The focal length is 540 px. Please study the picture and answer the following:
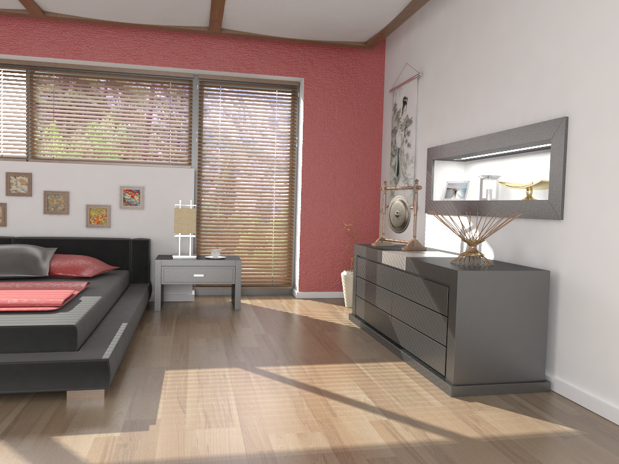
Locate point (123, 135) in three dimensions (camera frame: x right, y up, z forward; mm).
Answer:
(-1710, 890, 4916)

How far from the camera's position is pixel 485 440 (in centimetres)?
210

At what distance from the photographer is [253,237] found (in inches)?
207

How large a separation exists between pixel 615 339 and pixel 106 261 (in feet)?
12.3

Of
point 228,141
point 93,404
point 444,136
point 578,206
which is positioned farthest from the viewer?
point 228,141

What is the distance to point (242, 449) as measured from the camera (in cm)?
196

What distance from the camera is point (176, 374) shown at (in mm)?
2790

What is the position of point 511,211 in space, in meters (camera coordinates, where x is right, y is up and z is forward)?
(1.16, 0.12, 3.07)

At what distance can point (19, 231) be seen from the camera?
4.54m

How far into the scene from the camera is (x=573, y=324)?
8.47ft

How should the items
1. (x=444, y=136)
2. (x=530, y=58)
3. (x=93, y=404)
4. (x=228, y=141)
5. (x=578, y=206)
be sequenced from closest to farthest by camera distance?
(x=93, y=404)
(x=578, y=206)
(x=530, y=58)
(x=444, y=136)
(x=228, y=141)

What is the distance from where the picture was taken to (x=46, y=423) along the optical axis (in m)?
2.14

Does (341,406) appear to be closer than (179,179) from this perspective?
Yes

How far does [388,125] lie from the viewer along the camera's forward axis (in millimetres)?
5093

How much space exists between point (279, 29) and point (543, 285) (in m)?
2.98

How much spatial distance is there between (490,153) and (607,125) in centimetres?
111

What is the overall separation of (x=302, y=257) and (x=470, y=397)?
2.79 meters

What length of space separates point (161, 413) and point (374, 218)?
134 inches

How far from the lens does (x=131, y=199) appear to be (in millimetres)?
4708

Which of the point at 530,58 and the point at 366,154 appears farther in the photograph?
the point at 366,154

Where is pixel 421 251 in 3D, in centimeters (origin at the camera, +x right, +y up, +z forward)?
(77, -13, 368)

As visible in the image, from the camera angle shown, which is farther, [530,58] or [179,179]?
[179,179]

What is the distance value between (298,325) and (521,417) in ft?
6.40
